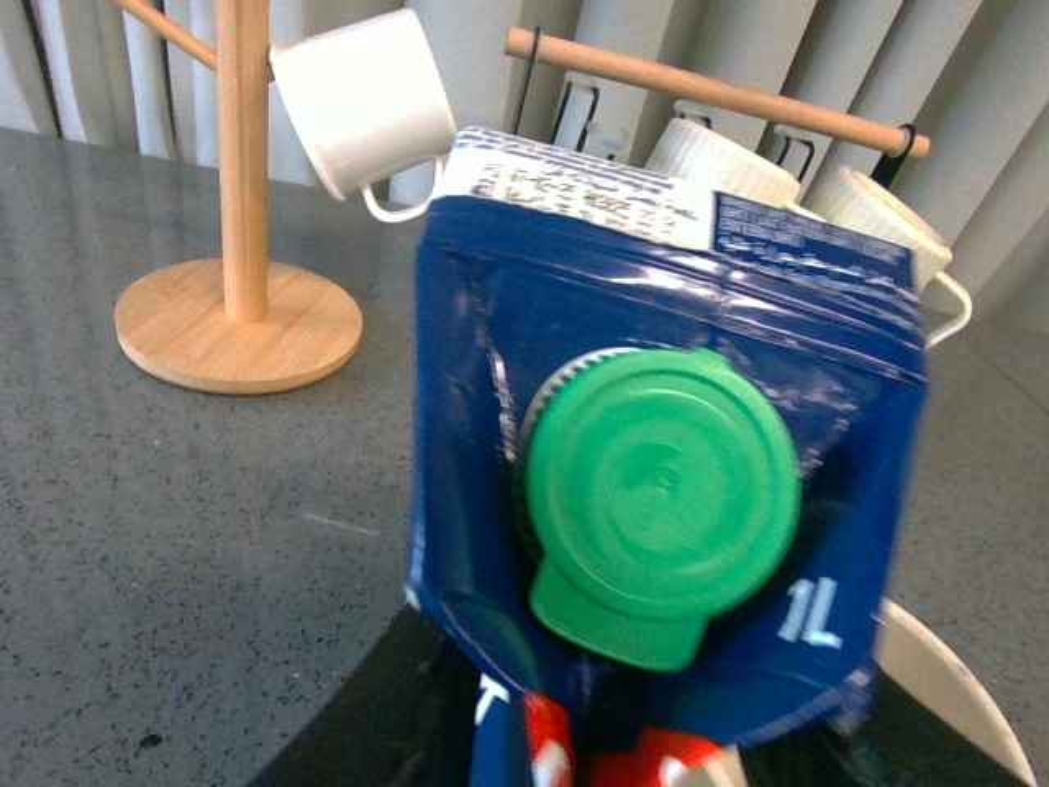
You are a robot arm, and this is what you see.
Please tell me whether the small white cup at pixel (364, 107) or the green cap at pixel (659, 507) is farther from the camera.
In this photo, of the small white cup at pixel (364, 107) and the green cap at pixel (659, 507), the more distant one is the small white cup.

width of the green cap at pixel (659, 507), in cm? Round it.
The green cap at pixel (659, 507) measures 3 cm across.

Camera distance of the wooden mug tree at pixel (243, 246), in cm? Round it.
The wooden mug tree at pixel (243, 246) is at a depth of 33 cm.

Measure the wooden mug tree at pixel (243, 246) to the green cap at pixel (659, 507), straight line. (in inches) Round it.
From the wooden mug tree at pixel (243, 246) to the green cap at pixel (659, 507) it is 13 in.

